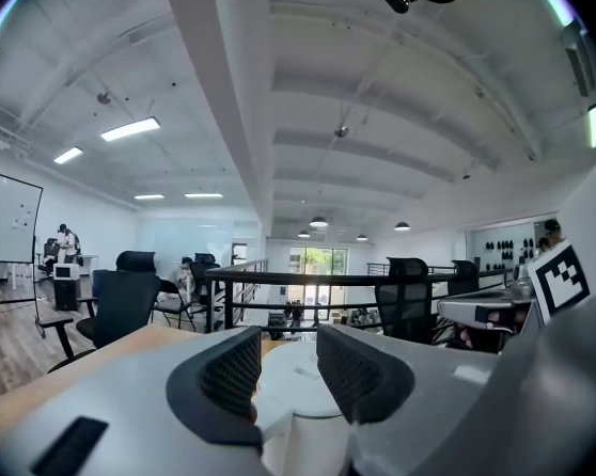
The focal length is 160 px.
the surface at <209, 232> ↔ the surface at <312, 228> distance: 408 cm
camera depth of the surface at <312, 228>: 691 cm
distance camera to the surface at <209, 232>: 530 cm
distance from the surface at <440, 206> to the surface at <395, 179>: 181 cm
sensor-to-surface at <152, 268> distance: 95 cm
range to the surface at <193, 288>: 243 cm
